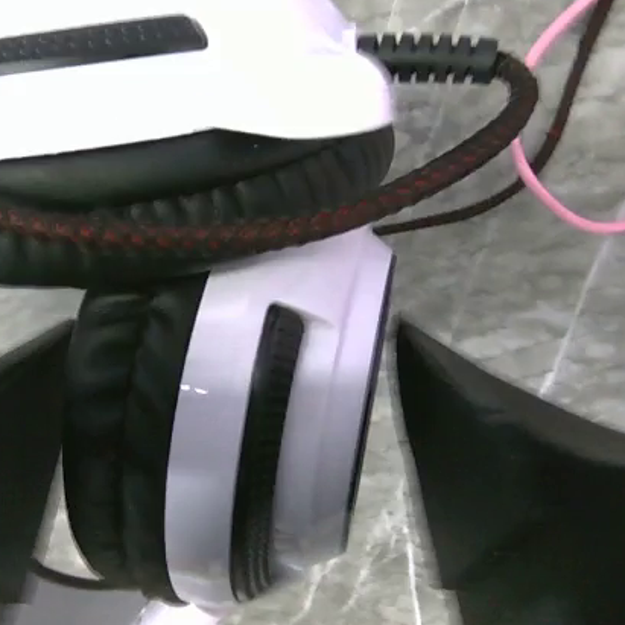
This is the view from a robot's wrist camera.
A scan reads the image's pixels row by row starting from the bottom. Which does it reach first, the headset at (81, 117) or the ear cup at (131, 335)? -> The ear cup.
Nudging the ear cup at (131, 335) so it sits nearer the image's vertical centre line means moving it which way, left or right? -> Right.
